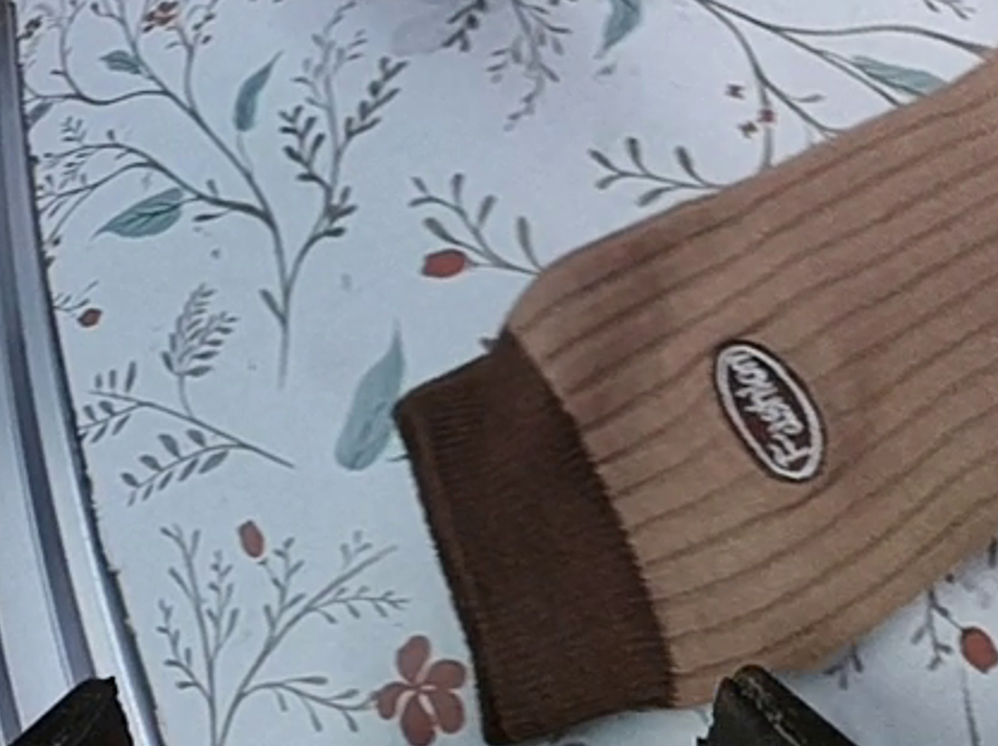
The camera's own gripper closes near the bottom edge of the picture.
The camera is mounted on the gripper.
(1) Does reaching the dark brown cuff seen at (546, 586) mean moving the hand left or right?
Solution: Right
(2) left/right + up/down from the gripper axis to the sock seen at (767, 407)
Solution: 5.6 cm to the right; 2.1 cm up
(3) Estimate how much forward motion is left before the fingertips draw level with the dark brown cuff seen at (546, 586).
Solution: 3.0 cm
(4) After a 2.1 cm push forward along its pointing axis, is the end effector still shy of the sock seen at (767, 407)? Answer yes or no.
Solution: Yes
